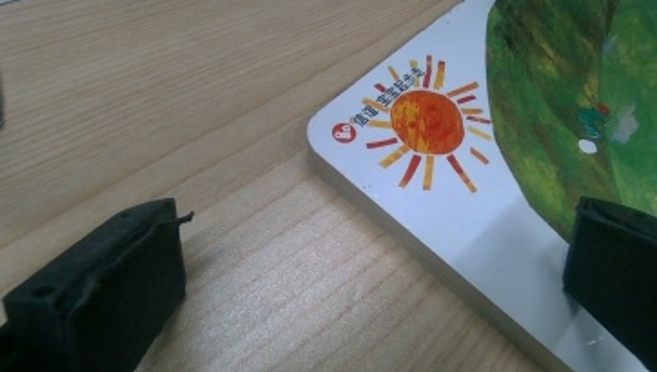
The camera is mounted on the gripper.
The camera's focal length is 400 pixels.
Guess how far the point at <480, 13> is from the lens. I need it in centimeters. Number only. Answer: 14.1
Checking: how far is the point at <411, 100> from my camera right now? I need it in centimeters. Number only. Answer: 12.0
What's the range from the camera to the point at <68, 175>? I need it in centimeters. Number only. Answer: 10.9
I want the depth gap: how far behind the point at <603, 251> is the point at <191, 64>? I need it in centimeters. Number only. Answer: 5.6
Report the point-to-point distance between the point at <68, 175> and the point at <354, 345>. I need it in centimeters. Number only. Answer: 9.0
What's the range from the camera to the point at <354, 345>? I need it in centimeters. Number only. Answer: 9.5
